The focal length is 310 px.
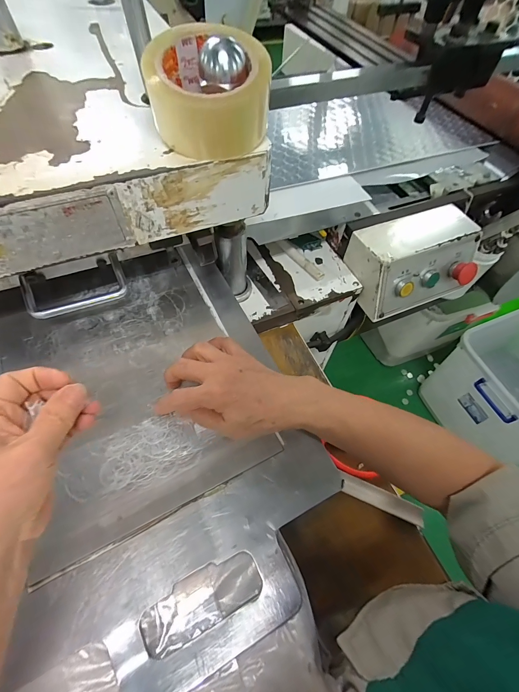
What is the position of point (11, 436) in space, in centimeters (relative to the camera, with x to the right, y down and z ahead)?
(-16.5, 6.0, 20.4)

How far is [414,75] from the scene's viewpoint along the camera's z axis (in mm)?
385

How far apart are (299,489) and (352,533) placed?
121mm

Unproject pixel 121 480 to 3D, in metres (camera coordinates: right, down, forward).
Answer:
(-0.130, 0.127, 0.290)

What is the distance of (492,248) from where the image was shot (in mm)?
569

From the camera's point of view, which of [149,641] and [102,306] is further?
[102,306]

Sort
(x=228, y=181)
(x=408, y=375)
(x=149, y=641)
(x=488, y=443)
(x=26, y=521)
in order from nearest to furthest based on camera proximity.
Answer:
(x=26, y=521) < (x=149, y=641) < (x=228, y=181) < (x=488, y=443) < (x=408, y=375)

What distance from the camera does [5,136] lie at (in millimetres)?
293

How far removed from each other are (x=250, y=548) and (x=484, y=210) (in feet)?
2.324

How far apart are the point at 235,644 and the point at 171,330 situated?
299 mm

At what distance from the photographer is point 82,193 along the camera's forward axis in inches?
10.23

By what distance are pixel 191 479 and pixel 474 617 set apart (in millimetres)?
234

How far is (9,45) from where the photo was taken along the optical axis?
390 millimetres

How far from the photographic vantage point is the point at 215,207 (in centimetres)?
32.6

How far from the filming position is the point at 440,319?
1112 millimetres

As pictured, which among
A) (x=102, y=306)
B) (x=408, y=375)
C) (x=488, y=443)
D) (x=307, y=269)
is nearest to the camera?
(x=102, y=306)

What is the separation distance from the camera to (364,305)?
21.31 inches

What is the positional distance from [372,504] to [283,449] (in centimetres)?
15.5

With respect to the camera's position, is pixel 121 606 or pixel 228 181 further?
pixel 228 181

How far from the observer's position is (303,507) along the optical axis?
0.294m

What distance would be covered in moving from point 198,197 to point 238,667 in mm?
402

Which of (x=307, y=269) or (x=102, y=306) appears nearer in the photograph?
(x=102, y=306)

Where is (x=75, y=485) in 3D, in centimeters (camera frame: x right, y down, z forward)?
(-17.0, 12.9, 28.5)
